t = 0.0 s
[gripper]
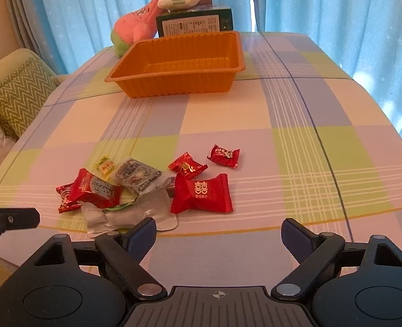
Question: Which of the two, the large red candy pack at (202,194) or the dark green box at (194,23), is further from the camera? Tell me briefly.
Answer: The more distant is the dark green box.

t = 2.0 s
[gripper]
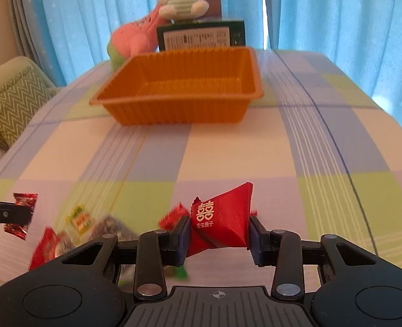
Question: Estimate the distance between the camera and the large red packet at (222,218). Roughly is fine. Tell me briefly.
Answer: Approximately 124 mm.

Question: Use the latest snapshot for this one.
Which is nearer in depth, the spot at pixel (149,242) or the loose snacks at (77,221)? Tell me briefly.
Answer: The spot at pixel (149,242) is closer.

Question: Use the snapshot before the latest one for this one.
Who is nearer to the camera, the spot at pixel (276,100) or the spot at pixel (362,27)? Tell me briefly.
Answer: That would be the spot at pixel (276,100).

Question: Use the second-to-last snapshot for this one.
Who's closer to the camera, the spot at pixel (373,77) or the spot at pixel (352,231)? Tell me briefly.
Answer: That would be the spot at pixel (352,231).

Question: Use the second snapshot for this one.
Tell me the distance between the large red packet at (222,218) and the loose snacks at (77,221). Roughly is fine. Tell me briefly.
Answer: Around 192 mm, point to point.

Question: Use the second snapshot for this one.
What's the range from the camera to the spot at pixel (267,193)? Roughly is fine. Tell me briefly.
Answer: Roughly 257 mm.

